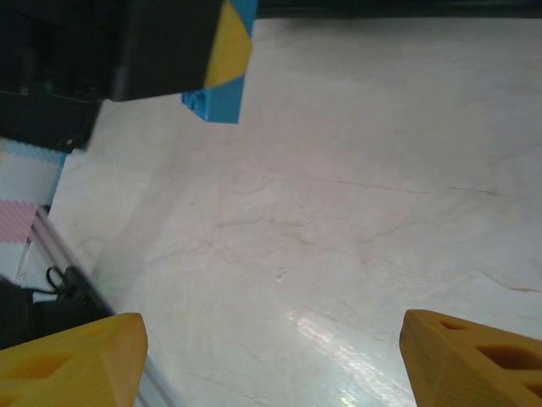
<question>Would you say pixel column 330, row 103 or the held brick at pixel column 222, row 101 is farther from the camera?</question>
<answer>Pixel column 330, row 103</answer>
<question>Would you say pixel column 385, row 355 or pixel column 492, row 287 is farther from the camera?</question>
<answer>Pixel column 385, row 355</answer>
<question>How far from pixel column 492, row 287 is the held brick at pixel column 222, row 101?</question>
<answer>17.9 centimeters</answer>
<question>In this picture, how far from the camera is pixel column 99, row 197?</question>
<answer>49.5 centimeters</answer>
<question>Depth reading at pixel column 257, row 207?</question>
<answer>30.0 centimeters</answer>
